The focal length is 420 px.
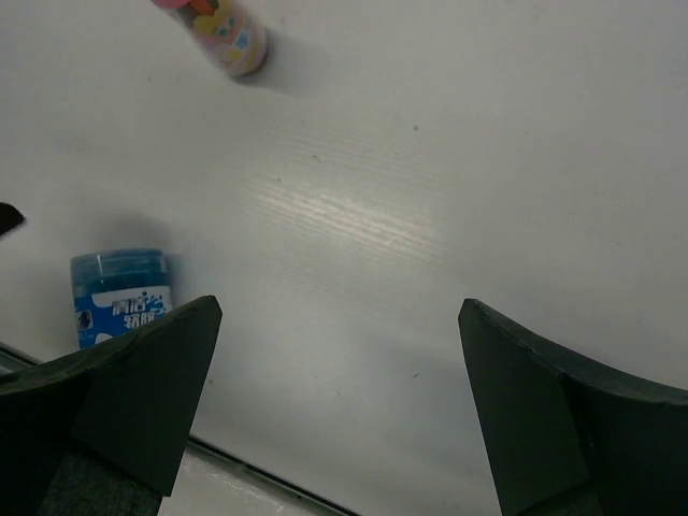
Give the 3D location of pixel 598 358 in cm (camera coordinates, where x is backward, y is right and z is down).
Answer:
(-27.5, 16.1, 6.8)

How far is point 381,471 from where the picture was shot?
0.986 feet

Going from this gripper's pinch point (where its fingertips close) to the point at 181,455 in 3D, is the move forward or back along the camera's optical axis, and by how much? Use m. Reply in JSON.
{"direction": "back", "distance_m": 0.028}

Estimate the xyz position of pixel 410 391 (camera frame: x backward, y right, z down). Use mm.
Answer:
(-299, 40, 97)

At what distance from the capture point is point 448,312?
0.296 metres

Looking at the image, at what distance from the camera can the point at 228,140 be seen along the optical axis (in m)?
0.339

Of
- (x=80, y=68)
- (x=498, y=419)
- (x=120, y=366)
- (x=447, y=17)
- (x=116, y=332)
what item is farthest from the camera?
(x=80, y=68)

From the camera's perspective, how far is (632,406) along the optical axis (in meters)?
0.060

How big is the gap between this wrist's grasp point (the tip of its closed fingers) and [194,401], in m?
0.054

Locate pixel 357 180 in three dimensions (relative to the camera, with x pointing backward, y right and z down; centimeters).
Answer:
(-31.5, 0.3, -5.6)

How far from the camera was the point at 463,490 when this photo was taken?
0.288 metres

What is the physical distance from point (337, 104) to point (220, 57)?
0.091 metres

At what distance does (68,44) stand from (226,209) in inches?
8.82

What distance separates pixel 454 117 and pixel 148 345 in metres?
0.265

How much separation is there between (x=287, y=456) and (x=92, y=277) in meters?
0.190

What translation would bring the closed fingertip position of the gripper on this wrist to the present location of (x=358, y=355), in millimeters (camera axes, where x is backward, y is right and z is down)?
(-159, 10, 54)

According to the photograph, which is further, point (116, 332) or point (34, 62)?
point (34, 62)

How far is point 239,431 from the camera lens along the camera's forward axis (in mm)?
325

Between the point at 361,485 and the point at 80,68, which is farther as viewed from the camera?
the point at 80,68

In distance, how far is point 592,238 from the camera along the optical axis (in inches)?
11.00

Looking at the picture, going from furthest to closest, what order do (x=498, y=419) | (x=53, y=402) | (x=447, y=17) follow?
1. (x=447, y=17)
2. (x=498, y=419)
3. (x=53, y=402)

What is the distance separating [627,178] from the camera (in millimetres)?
277

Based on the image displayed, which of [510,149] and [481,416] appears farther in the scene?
[510,149]

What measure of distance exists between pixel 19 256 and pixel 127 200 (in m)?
0.121

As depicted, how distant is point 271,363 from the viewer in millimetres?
322

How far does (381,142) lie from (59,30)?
32.0 centimetres

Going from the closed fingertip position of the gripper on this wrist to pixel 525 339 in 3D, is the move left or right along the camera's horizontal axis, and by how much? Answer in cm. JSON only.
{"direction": "right", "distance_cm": 4.9}
